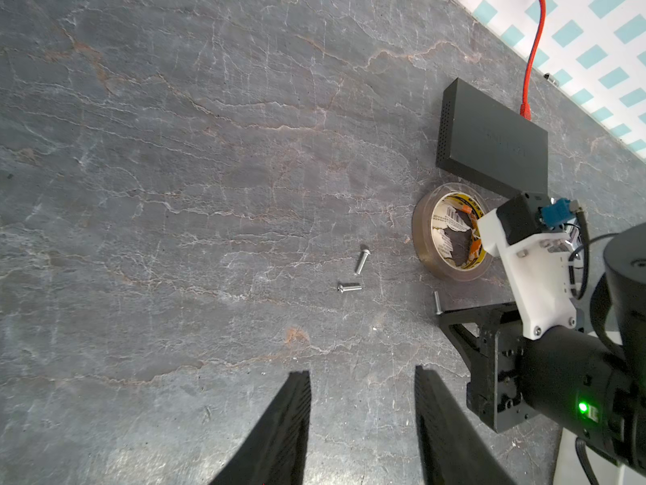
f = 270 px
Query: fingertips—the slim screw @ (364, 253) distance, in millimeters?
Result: 168 mm.
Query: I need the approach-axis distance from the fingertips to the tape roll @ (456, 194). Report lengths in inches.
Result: 8.7 in.
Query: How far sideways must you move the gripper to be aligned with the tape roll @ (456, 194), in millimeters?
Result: 107 mm right.
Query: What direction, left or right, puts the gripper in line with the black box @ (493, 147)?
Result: Right.
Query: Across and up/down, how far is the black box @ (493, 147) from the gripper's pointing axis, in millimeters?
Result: 162 mm right, 30 mm up.
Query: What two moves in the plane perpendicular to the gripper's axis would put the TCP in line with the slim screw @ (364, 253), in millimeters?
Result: 6 mm right, 43 mm down.
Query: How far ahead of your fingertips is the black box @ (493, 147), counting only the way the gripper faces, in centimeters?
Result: 27.0 cm.
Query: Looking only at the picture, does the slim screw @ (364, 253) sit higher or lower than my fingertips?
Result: Higher.
